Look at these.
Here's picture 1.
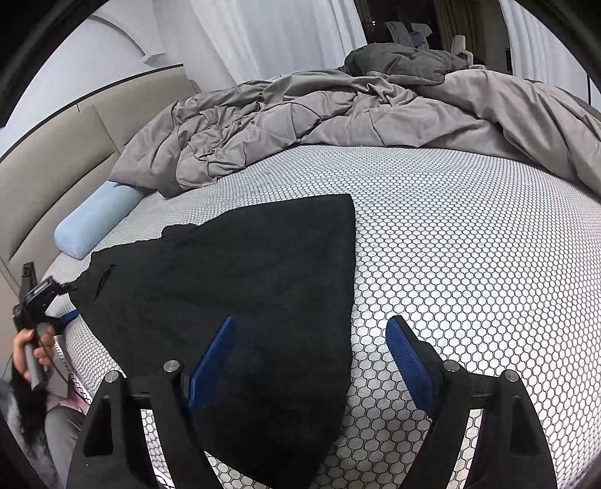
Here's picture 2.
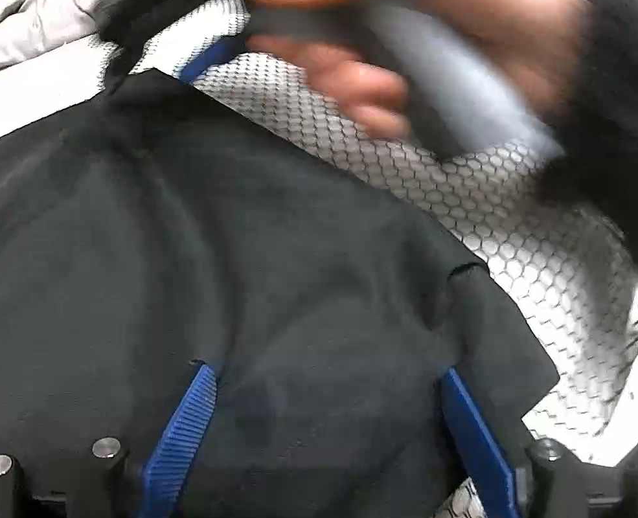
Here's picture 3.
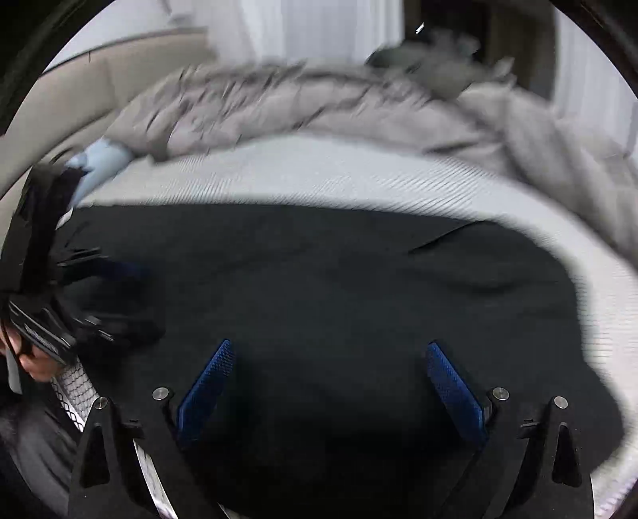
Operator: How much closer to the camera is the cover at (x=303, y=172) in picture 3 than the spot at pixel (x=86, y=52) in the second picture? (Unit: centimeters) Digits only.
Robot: 6.9
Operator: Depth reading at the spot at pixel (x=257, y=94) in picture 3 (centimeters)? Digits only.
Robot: 58.0
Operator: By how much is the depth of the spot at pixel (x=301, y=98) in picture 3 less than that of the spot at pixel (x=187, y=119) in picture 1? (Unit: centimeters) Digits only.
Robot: 13.5
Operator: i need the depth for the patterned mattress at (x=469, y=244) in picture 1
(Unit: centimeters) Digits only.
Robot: 20.1
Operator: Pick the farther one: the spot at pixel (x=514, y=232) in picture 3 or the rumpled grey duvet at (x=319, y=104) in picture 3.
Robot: rumpled grey duvet at (x=319, y=104) in picture 3
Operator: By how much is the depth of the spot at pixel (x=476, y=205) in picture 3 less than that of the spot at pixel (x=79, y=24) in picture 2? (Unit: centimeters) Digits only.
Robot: 18.5
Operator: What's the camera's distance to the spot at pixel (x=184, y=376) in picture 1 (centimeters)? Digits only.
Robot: 6.7
